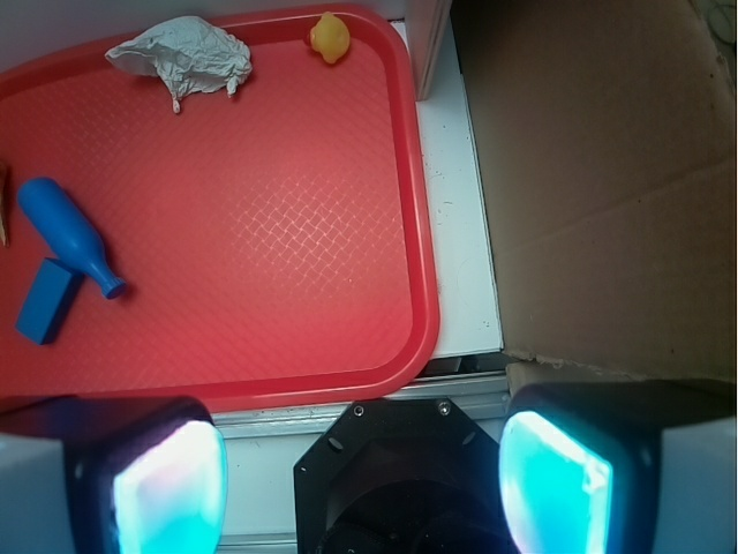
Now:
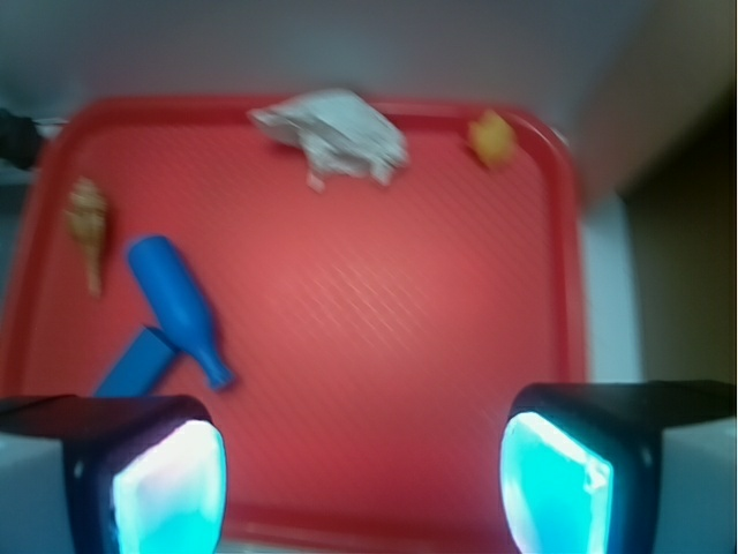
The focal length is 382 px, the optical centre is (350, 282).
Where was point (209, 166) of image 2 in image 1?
[82, 110]
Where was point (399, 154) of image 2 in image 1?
[246, 65]
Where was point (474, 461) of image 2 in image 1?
[346, 322]
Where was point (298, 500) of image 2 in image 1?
[201, 381]
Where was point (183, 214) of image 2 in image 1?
[66, 156]
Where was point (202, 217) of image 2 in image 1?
[82, 156]
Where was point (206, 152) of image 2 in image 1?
[78, 98]
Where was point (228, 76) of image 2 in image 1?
[83, 24]
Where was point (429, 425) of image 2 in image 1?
[303, 298]
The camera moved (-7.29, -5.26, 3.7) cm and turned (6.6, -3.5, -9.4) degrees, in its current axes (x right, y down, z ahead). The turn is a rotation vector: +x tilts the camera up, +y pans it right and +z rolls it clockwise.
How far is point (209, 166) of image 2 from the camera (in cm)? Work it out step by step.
Same point in image 1: (82, 110)
Lens distortion: too large to triangulate
Depth by eye ~ 29.3 cm
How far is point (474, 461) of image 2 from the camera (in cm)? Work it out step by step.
Same point in image 1: (346, 322)
Lens distortion: small
With the camera's turn undone = (346, 322) rotated by (-6.6, 3.5, 9.4) degrees = (359, 368)
Disparity in x = 359 - 474 = -115 px
Pixels from centre = 359 - 350 = 9 px
Depth = (focal length * move right - pixels from centre * move ahead) / disparity = (382 * (-7.29) - 9 * 3.7) / (-115) = (-2784.78 - 33.3) / (-115) = -2818.08 / (-115) = 24.5 cm
